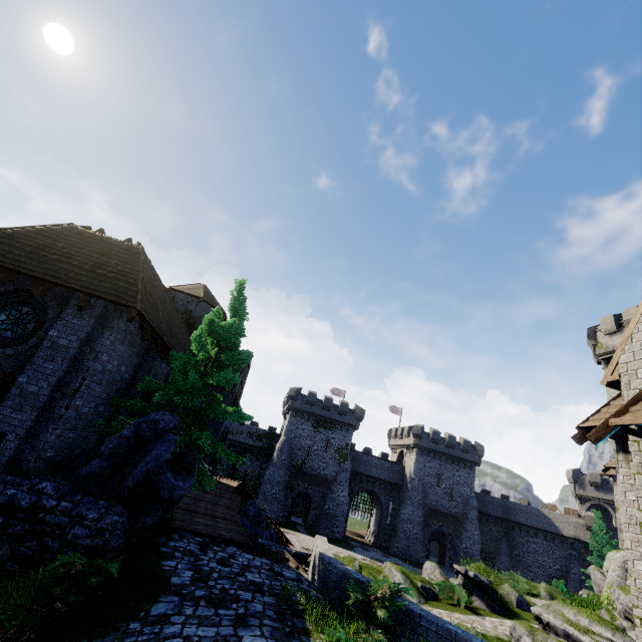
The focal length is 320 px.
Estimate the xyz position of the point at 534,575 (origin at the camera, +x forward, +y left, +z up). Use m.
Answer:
(43.16, -28.66, -34.19)

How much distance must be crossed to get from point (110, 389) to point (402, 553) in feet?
149

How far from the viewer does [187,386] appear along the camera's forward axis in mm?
11648

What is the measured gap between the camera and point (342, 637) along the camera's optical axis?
592 centimetres

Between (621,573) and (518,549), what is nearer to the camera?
(621,573)

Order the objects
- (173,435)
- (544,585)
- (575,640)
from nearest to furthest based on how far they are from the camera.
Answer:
(173,435), (575,640), (544,585)

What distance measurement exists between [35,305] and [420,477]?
49.5m

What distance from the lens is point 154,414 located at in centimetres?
1020

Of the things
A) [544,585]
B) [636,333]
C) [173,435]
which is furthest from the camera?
[544,585]

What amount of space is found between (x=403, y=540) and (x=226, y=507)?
3757cm

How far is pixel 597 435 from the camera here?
5.51 m

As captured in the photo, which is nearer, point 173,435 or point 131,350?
point 173,435

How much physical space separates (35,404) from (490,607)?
75.8 feet

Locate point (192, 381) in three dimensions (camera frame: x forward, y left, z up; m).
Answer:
(11.63, 4.67, -2.20)

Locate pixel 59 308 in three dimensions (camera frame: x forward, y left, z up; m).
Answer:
(10.48, 8.53, 0.41)

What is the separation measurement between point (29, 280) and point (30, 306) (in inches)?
34.1

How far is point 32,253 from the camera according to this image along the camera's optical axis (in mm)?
11000

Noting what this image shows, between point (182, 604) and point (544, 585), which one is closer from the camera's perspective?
point (182, 604)

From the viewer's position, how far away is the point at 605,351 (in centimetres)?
3170

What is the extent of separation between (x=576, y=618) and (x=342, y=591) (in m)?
9.71

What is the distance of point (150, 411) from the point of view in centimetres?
1200

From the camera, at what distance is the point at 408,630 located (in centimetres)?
661

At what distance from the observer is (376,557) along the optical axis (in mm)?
37031
